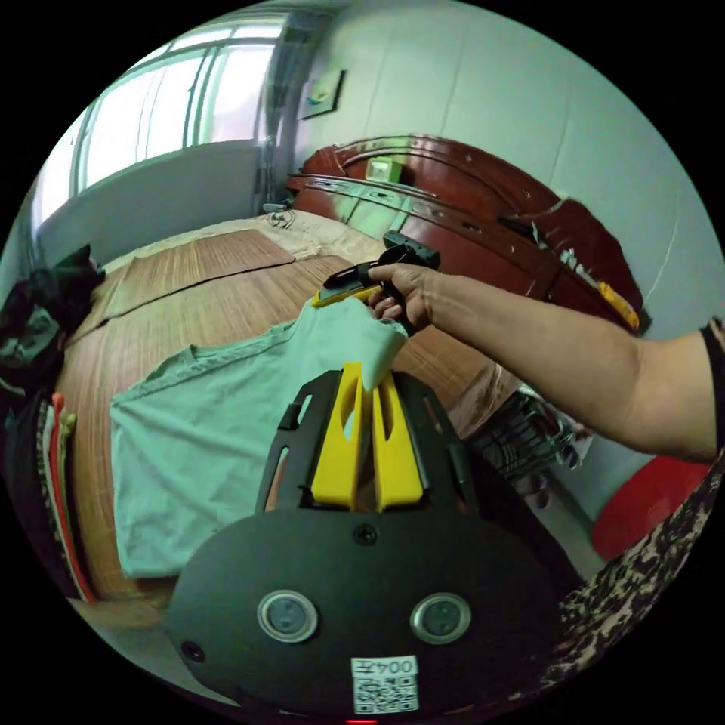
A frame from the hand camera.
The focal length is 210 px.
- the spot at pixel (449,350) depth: 25.6 inches
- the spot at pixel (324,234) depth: 45.3 inches
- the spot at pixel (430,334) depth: 27.1 inches
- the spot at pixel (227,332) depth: 21.0 inches
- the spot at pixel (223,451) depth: 12.6 inches
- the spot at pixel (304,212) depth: 55.0 inches
